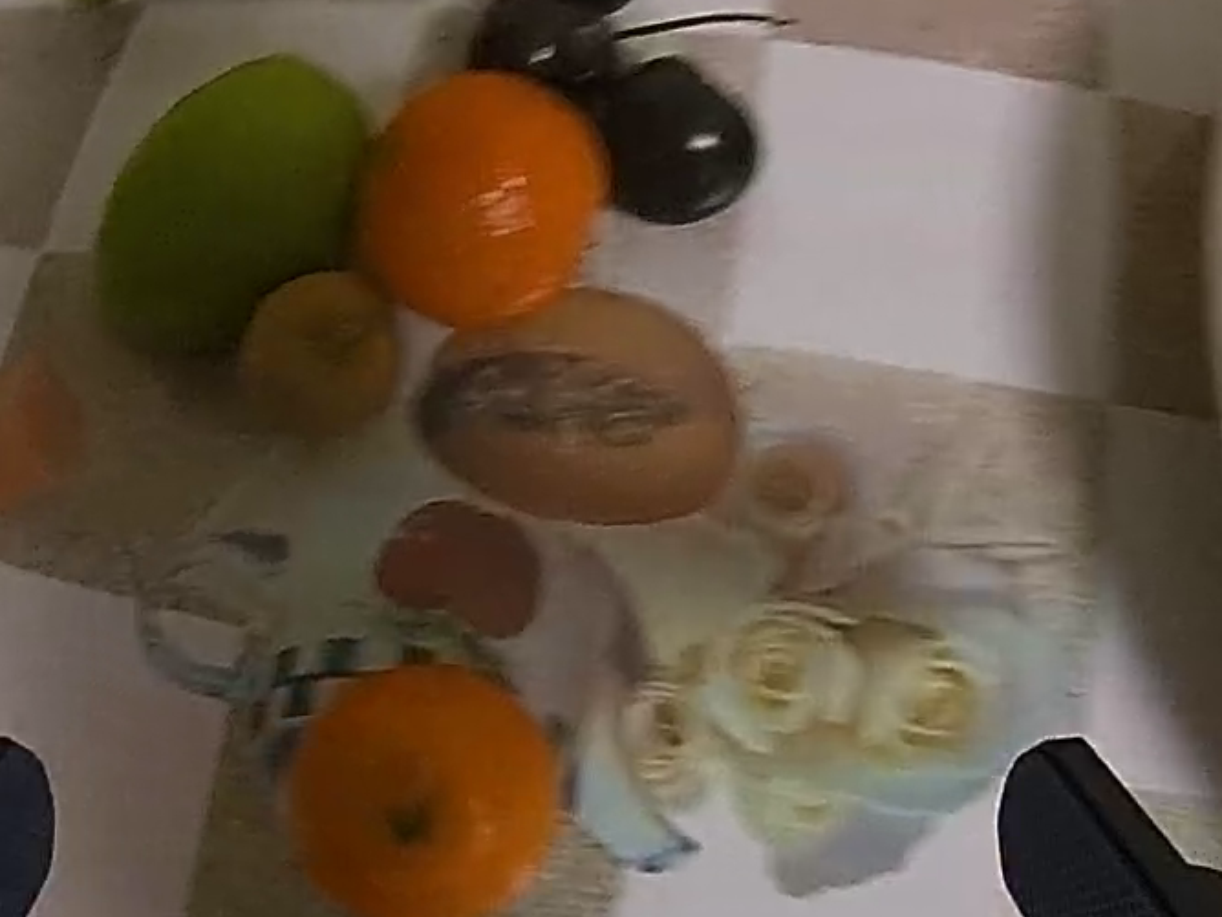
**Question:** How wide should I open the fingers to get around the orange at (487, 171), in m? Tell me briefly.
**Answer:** 0.035 m wide.

